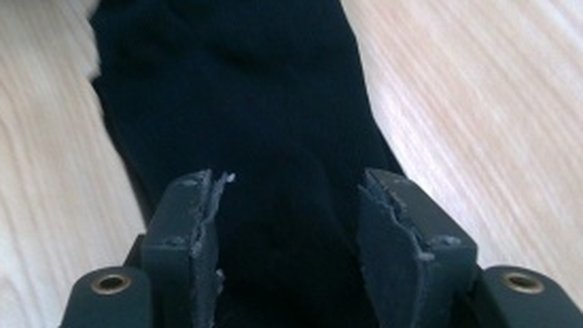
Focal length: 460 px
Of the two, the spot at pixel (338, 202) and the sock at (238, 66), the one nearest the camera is the spot at pixel (338, 202).
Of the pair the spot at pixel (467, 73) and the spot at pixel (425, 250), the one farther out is the spot at pixel (467, 73).
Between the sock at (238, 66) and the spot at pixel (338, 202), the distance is 6.8 centimeters.
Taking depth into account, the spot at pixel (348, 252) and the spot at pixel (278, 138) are 4.7 centimeters apart.
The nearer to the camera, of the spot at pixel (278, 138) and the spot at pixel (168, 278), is the spot at pixel (168, 278).
